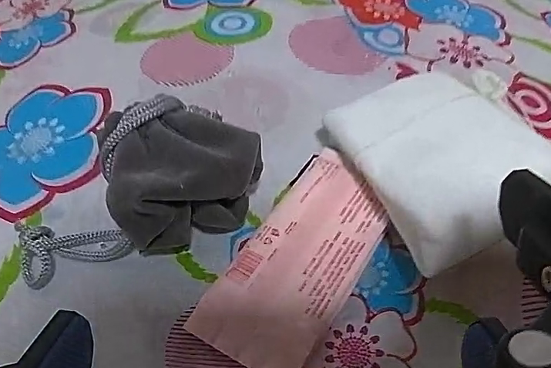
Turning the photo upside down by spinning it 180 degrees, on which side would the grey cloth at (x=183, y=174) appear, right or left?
right
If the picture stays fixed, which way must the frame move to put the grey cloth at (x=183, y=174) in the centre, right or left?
left
